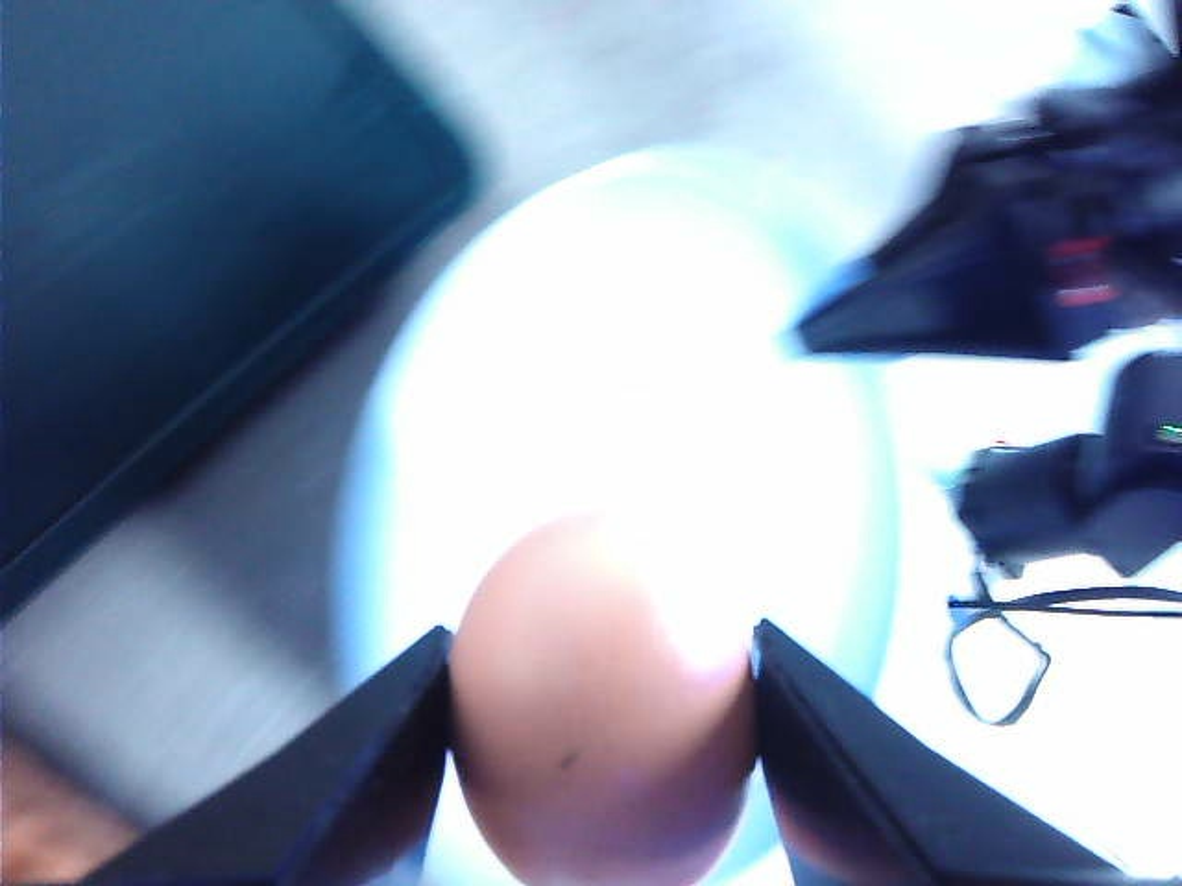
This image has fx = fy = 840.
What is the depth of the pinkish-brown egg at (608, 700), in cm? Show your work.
Physical size ~ 3.8 cm
Edges: (453, 700), (752, 700)
Size in the image = 752 - 453 = 299 px
Depth = focal length * physical size / size in the image = 840 * 3.8 / 299 = 10.7 cm
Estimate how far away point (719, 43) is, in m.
0.451
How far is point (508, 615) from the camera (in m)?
0.107
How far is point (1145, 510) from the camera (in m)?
0.356
